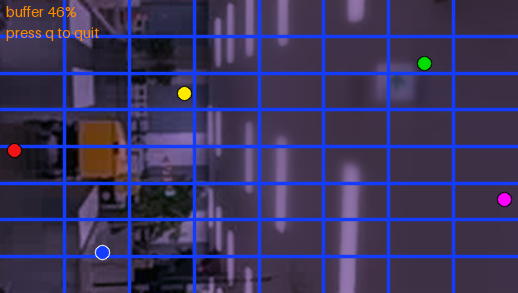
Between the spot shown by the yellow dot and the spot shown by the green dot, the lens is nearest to the spot shown by the green dot.
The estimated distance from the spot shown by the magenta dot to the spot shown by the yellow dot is 37 feet.
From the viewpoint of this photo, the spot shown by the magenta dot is 8 feet away.
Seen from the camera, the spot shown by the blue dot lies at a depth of 27 feet.
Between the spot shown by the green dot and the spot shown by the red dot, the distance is 10 feet.
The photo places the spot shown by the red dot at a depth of 12 feet.
